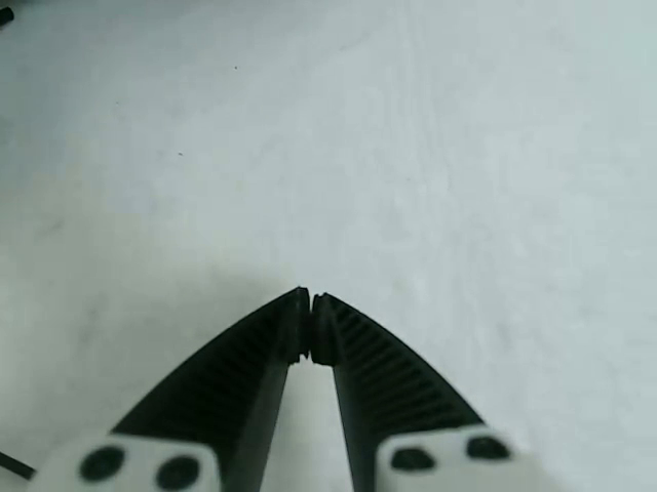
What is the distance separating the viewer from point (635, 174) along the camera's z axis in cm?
16.5

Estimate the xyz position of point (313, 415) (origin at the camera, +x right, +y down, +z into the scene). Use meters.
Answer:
(-0.003, 0.057, 0.152)

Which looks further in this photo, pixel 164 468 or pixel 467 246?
pixel 467 246

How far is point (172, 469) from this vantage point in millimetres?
72

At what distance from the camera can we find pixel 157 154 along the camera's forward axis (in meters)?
0.18

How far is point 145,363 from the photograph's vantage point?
15.9cm

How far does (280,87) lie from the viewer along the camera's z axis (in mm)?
180

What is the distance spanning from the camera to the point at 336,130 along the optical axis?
0.17m

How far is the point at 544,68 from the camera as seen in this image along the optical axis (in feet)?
0.58

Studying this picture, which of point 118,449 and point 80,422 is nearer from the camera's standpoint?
point 118,449

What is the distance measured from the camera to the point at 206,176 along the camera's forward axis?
173 mm

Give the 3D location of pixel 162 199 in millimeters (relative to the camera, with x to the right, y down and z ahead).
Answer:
(-59, -16, 173)

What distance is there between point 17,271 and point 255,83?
112 mm

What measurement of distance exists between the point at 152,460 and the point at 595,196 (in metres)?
0.16

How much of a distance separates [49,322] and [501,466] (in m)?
0.15

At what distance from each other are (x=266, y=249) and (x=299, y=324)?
0.163ft

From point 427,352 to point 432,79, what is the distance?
3.98 inches

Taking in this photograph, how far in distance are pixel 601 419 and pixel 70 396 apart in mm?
174

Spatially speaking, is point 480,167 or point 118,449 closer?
point 118,449

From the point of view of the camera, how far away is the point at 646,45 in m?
0.18

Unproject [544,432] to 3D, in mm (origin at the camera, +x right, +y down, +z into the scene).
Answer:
(70, 60, 148)
